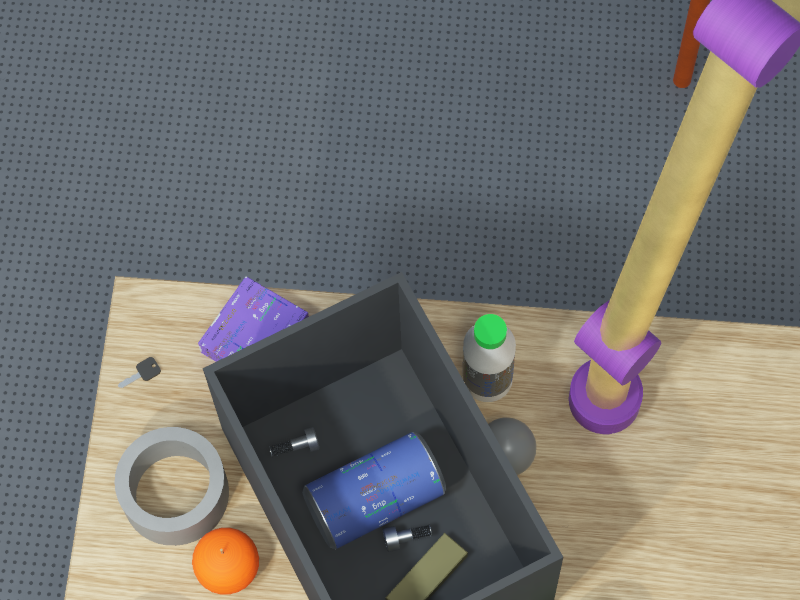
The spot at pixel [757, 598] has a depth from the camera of 6.0 ft.
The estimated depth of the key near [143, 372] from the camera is 6.3 ft.
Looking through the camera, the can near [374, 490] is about 5.9 ft away.
